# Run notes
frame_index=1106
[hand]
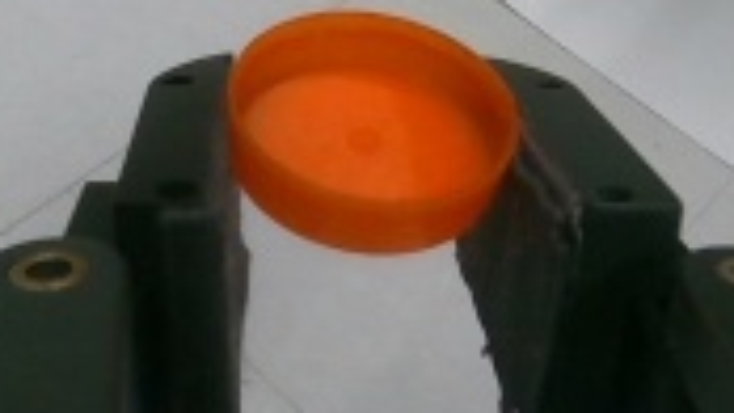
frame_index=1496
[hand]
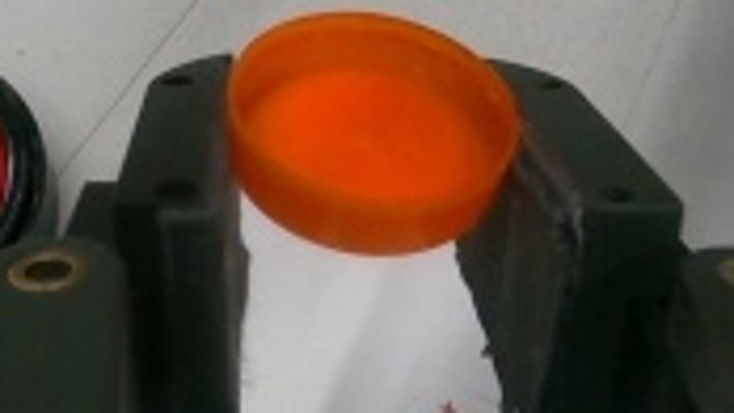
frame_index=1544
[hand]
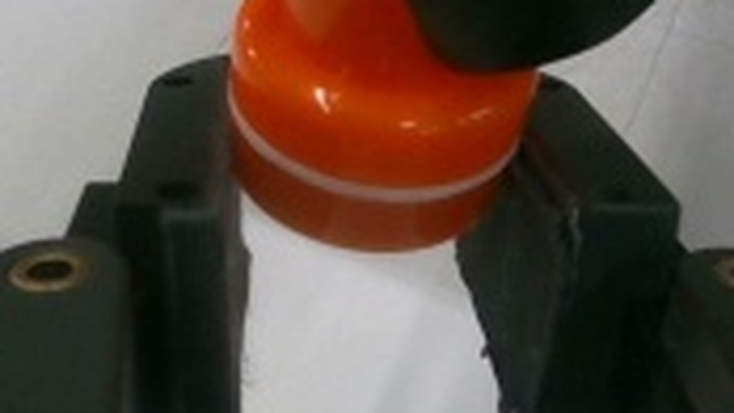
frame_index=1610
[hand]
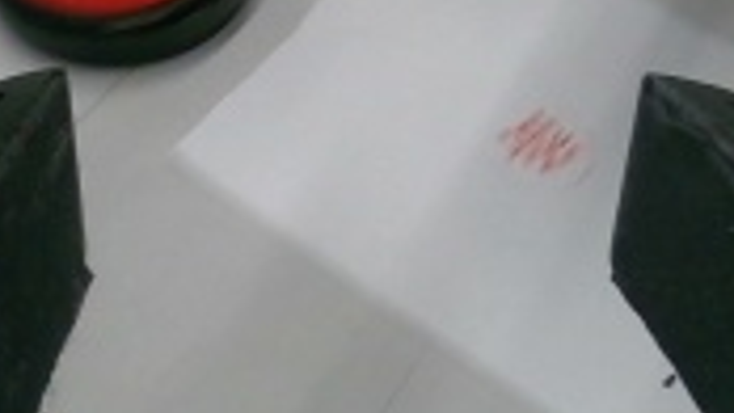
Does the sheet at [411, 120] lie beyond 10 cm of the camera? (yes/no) yes
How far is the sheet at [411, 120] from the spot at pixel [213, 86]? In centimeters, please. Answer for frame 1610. 4.6
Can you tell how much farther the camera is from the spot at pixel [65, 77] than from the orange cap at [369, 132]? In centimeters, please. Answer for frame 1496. 10.3
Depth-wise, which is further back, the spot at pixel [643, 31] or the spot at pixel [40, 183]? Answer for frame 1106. spot at pixel [643, 31]
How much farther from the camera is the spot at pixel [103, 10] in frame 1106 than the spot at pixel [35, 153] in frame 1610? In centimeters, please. 11.6
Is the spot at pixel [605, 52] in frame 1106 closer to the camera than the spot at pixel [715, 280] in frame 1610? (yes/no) no
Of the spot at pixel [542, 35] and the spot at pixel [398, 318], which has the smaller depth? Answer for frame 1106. spot at pixel [398, 318]
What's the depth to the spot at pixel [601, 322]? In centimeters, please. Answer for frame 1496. 7.6
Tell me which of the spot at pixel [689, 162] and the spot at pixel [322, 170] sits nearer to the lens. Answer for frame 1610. spot at pixel [689, 162]
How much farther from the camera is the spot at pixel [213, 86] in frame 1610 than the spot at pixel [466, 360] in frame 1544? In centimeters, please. 4.0
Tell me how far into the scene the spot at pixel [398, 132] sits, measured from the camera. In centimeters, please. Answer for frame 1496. 8.1
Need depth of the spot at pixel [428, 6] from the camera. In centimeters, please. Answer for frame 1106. 22.0
